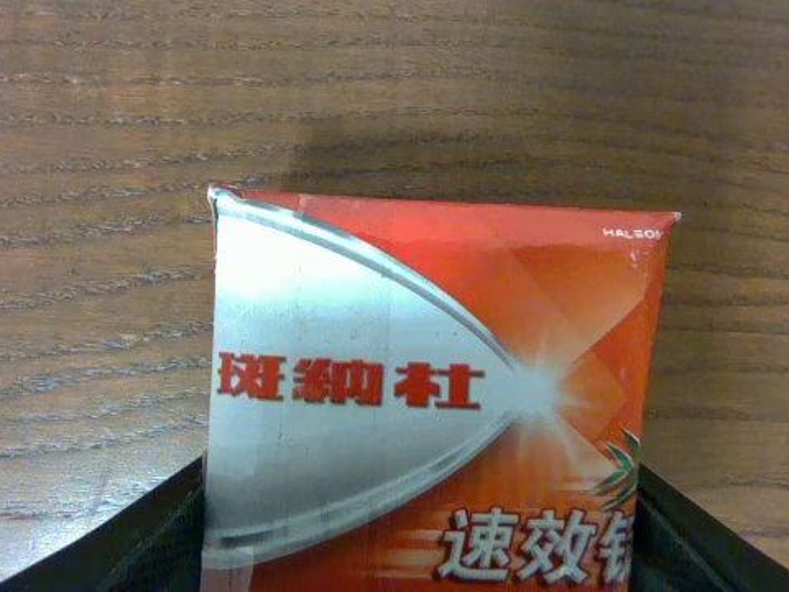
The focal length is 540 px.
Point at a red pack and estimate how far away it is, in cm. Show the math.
Pixel: (434, 326)
Endpoints: (212, 387), (643, 395)
Apparent size = sqrt((643 - 212)^2 + (395 - 387)^2) = 431 px
Real size ≈ 6.0 cm
Distance = focal length * real size / apparent size = 540 * 6.0 / 431 = 7.5 cm
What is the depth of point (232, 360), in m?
0.073
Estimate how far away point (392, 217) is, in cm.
7.4
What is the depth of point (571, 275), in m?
0.075
